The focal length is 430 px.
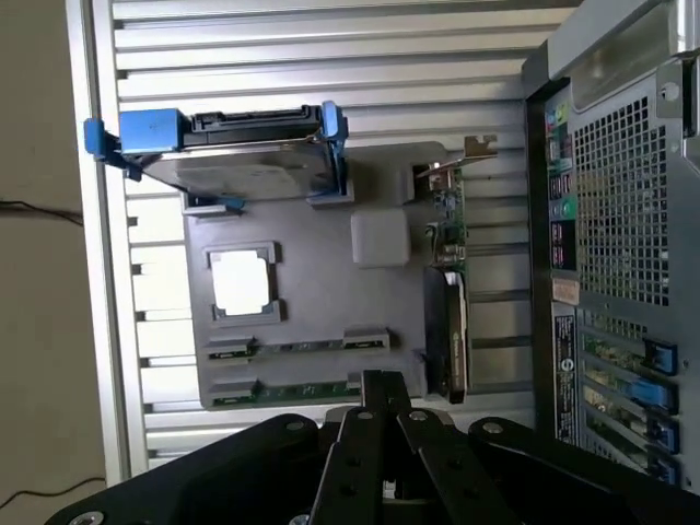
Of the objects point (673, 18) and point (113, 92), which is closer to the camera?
point (673, 18)

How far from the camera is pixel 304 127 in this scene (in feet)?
0.658

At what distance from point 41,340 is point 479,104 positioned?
1.406m

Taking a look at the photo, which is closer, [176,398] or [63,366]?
[176,398]

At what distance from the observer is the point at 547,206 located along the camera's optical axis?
344 mm

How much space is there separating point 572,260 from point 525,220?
60 mm

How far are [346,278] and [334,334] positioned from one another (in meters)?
0.047

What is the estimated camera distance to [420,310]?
0.354 m

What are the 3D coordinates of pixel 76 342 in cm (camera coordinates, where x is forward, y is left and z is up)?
(125.3, 80.3, -22.2)

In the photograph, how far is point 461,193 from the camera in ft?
0.899

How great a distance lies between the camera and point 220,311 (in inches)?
13.52

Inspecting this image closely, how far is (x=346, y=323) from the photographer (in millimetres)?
354

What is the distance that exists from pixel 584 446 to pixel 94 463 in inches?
55.09

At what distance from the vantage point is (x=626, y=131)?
0.244 metres

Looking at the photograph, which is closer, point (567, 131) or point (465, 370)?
point (465, 370)

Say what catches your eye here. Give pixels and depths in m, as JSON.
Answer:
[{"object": "CPU", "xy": [244, 283], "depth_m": 0.338}, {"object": "tray", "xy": [316, 296], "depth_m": 0.354}]

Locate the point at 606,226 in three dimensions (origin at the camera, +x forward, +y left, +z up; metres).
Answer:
(0.269, -0.162, 0.026)

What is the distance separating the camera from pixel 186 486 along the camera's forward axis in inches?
3.16
